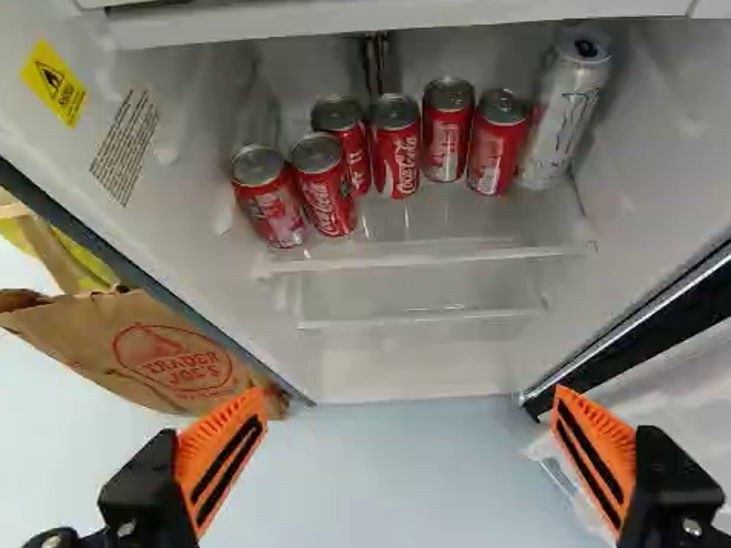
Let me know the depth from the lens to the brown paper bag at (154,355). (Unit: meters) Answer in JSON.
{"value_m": 0.617}
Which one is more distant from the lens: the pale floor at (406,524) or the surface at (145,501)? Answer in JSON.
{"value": "pale floor at (406,524)"}
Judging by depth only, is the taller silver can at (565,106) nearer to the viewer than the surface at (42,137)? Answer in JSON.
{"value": false}
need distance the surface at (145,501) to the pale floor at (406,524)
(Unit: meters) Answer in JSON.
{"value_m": 0.643}
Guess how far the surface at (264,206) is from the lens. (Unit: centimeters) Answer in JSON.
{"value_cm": 38.1}
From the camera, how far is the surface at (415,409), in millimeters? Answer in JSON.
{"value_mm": 712}
